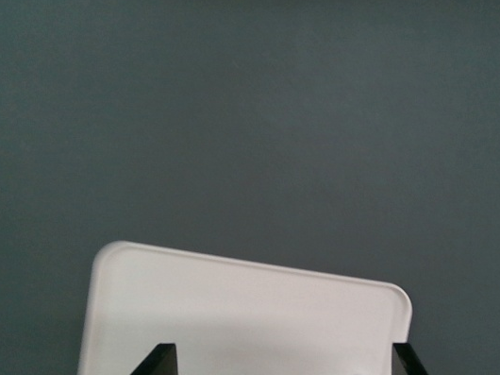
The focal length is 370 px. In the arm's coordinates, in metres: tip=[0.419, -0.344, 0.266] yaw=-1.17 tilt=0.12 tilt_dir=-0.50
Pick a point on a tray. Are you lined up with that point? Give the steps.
Tray: at (234, 319)
Where the gripper would land: (274, 259)
Offset right in the image ≈ -0.047 m
Offset up in the image ≈ -0.067 m
Image right, in the arm's axes = (cos(yaw), sin(yaw)) = (cos(-1.17), sin(-1.17)) = (0.390, -0.921)
Image up, in the arm's axes = (-sin(yaw), cos(yaw)) = (0.921, 0.390)
Move = offset right × image right + offset up × image up = -0.047 × (0.390, -0.921) + (-0.067) × (0.921, 0.390) = (-0.080, 0.017) m
Goal = tip + move = (0.419, -0.344) + (-0.080, 0.017) = (0.339, -0.327) m
Distance to move = √((-0.080)² + 0.017²) = 0.082 m
Lined up (within 0.02 m)? 0.082 ≥ 0.02, so no
